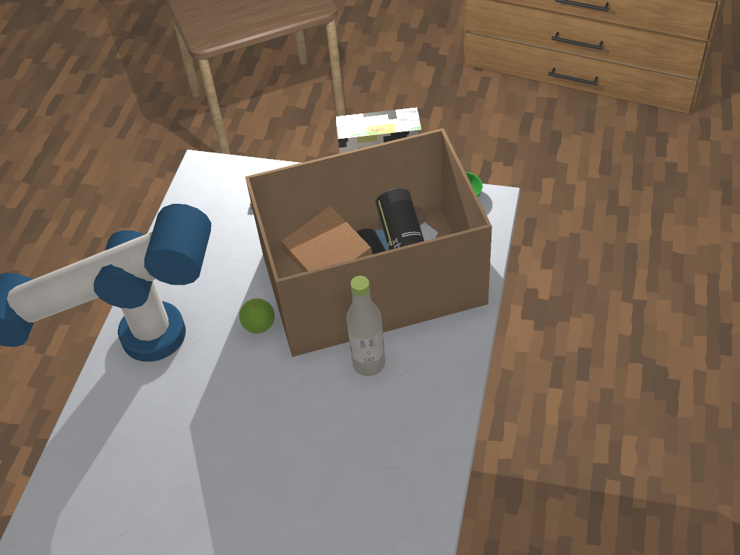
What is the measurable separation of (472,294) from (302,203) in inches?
14.49

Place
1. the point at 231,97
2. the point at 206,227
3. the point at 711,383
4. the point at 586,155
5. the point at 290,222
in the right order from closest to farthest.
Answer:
the point at 206,227
the point at 290,222
the point at 711,383
the point at 586,155
the point at 231,97

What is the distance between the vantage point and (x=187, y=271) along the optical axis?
1616 millimetres

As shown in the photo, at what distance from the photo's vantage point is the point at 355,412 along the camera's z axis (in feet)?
5.678

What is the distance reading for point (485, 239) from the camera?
1713 mm

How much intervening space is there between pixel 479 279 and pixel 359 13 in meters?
1.989

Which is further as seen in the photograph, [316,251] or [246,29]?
[246,29]

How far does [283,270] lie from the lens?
1.940m

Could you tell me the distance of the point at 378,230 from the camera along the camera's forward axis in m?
1.960

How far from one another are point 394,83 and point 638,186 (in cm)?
87.8

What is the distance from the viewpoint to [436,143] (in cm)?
186.7

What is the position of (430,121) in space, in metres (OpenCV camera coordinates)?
(0.192, -0.496, 3.150)

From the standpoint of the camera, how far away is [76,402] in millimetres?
1782

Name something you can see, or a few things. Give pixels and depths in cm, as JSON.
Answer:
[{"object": "bottle", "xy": [365, 330], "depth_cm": 167.0}, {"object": "can", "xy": [398, 218], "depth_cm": 178.1}]

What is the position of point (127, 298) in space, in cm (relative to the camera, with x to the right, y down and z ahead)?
(-41.4, 3.6, 169.1)

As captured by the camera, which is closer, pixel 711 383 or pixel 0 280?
pixel 0 280

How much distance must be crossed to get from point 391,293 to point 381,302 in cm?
2.6

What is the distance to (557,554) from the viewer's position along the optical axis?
7.312 feet
